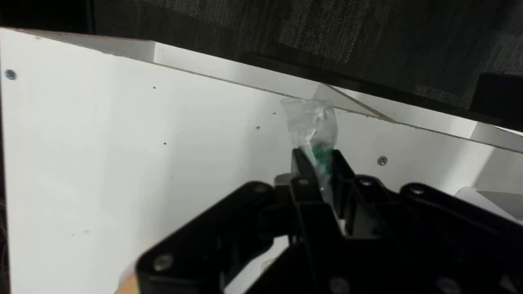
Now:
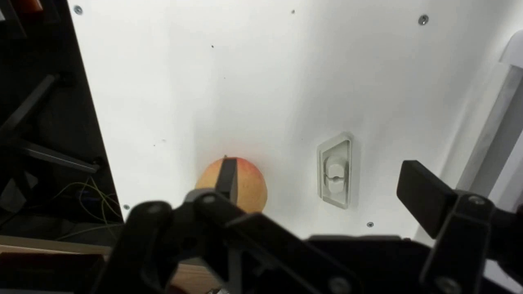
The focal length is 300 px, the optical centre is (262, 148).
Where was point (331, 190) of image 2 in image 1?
out of view
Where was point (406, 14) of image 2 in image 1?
[368, 152]
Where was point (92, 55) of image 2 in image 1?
[17, 125]
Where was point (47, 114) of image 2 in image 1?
out of view
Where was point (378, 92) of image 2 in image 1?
hidden
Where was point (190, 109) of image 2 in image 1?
[126, 202]
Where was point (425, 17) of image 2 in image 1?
[385, 159]
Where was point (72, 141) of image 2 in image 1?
out of view
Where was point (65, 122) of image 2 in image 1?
out of view
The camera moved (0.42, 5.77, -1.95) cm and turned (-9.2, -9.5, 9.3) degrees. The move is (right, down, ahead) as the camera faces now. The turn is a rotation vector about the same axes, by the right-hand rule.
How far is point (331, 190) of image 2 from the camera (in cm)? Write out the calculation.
In image 1: out of view, so can't triangulate
Depth by eye ≈ 32.7 cm
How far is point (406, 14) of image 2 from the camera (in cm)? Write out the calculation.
In image 1: (368, 152)
Lens distortion: small
With the camera's turn undone = (368, 152) rotated by (9.2, 9.5, -9.3) degrees = (425, 79)
Parallax in y = 79 - 14 = 65 px
Pixels from centre = 79 - 148 = -69 px
Depth = (focal length · move down - pixels from centre · move ahead) / parallax = (300 · 5.77 - (-69) · (-1.95)) / 65 = (1731 - 134.55) / 65 = 1596.45 / 65 = 24.6 cm
